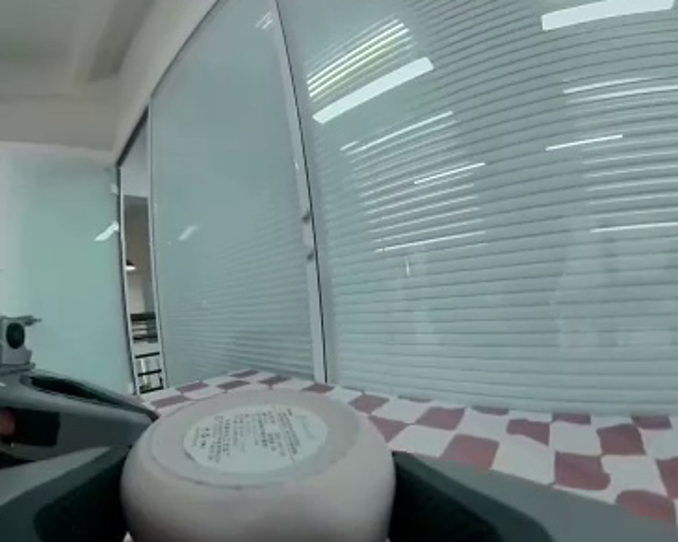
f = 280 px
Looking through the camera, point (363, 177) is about 644 mm away.
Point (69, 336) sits 1437 mm from the camera.
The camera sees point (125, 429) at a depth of 104 mm.
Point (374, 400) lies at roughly 513 mm from the camera.
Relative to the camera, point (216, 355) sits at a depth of 947 mm.
